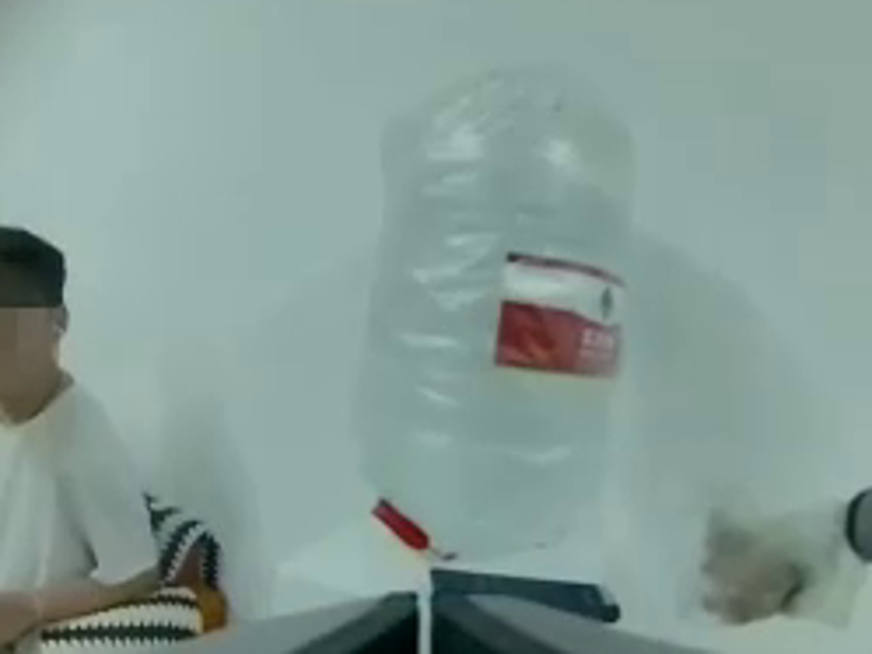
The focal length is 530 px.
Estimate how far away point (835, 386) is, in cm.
56.0
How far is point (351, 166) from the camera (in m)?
0.869
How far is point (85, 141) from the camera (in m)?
1.224
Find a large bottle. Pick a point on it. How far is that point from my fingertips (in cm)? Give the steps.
Where the fingertips would meet: at (470, 582), depth ≈ 11.0 cm
Large bottle: at (492, 354), depth ≈ 44.6 cm
Ahead = object depth - fingertip depth = 44.6 - 11.0 = 33.6 cm
Right of the fingertips ≈ 4.1 cm
Down from the fingertips ≈ -4.0 cm
Distance = √(ahead² + right² + down²) = √(33.6² + 4.1² + (-4.0)²) = 34.1 cm
